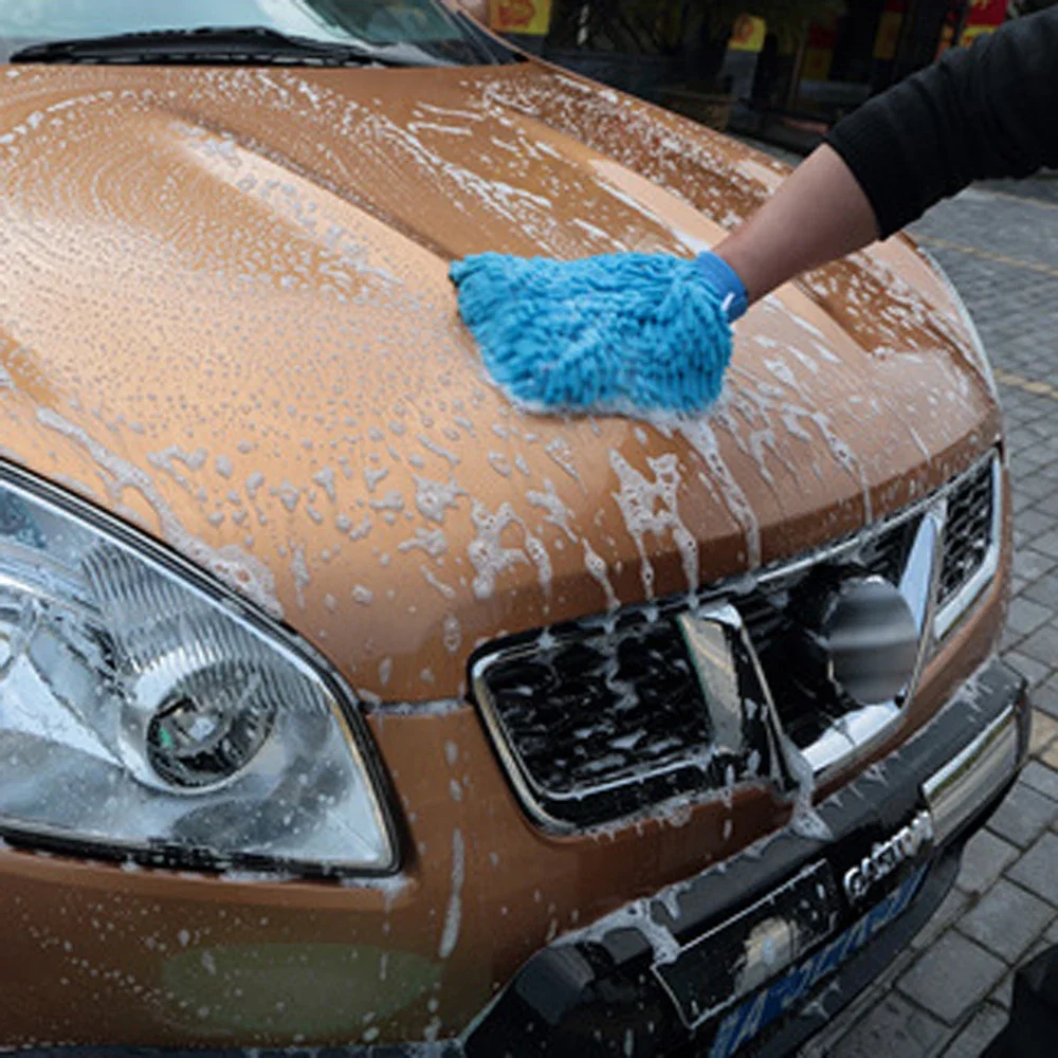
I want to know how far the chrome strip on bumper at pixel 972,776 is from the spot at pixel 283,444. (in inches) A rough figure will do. 31 in
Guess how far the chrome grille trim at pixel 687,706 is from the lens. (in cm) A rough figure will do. 161 cm
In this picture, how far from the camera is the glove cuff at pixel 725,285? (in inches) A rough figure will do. 69 in
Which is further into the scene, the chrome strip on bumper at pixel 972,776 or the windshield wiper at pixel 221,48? the windshield wiper
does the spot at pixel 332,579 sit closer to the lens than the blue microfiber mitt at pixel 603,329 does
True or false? true
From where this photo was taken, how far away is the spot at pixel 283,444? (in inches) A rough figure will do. 59 in
